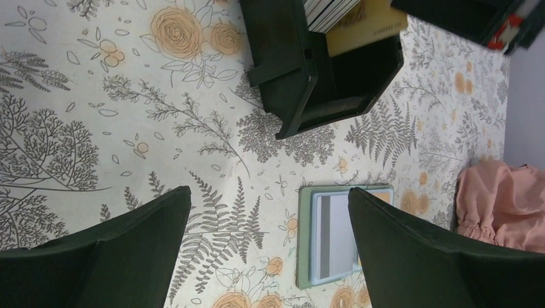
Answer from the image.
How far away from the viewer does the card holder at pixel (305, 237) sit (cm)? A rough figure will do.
28 centimetres
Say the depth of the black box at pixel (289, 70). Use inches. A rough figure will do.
8 inches
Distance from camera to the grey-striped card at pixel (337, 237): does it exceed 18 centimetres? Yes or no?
Yes
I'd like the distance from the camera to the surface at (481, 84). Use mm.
548 millimetres
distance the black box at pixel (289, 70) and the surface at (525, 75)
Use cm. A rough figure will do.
75 centimetres
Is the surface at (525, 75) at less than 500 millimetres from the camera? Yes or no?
No
